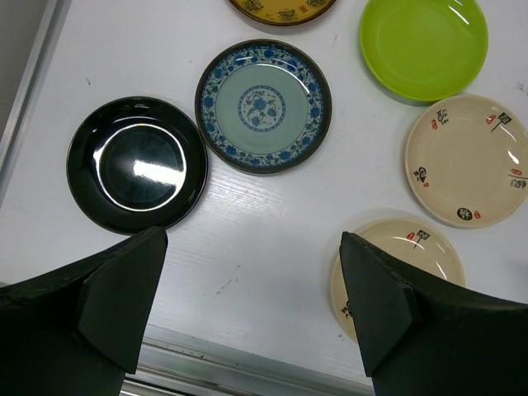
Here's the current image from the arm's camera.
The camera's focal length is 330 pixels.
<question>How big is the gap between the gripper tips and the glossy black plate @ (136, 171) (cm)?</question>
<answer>25.0 cm</answer>
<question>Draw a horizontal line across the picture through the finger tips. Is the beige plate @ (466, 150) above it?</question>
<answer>yes</answer>
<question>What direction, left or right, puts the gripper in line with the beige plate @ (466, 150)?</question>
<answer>right</answer>
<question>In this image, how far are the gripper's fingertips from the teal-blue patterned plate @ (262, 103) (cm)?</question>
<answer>25.3 cm</answer>
